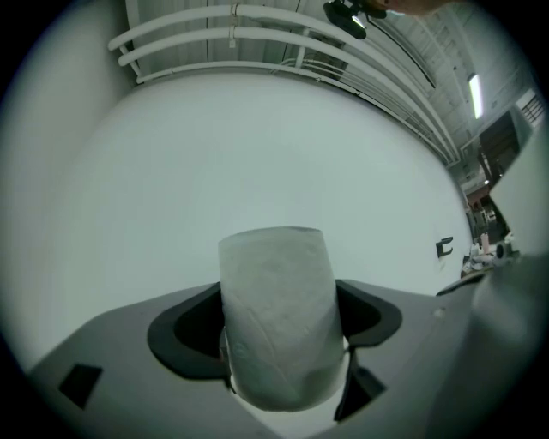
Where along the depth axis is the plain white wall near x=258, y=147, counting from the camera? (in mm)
The camera is 370 mm from the plain white wall near x=258, y=147.
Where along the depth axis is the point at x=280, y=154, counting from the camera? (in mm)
The camera is 375 mm from the point at x=280, y=154.
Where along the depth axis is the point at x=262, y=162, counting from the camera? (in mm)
The camera is 352 mm from the point at x=262, y=162.
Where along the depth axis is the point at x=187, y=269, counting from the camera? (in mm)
The camera is 232 mm from the point at x=187, y=269.
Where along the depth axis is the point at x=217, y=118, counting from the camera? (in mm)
The camera is 390 mm from the point at x=217, y=118.
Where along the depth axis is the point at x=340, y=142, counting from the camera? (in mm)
The camera is 473 mm from the point at x=340, y=142.
